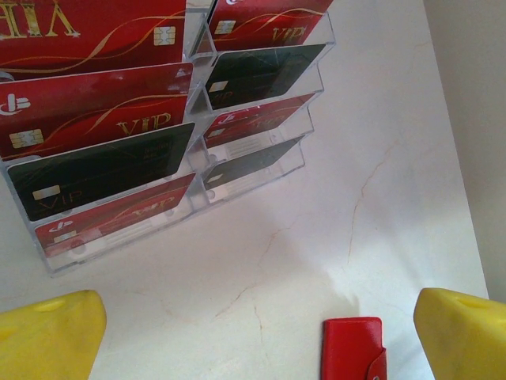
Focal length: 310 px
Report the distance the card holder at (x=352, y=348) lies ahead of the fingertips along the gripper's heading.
I'd say 13.1cm.
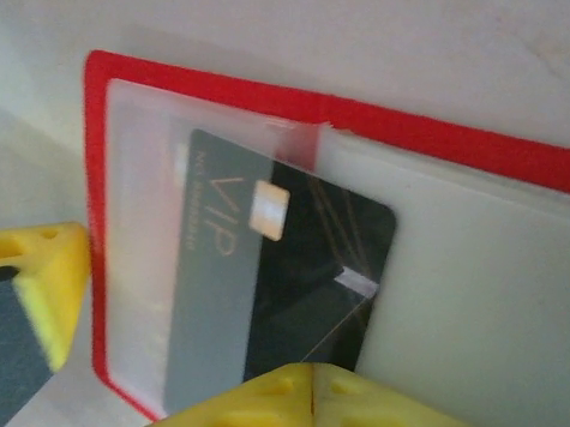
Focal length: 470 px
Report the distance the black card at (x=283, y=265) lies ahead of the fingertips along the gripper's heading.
I'd say 2.2cm.
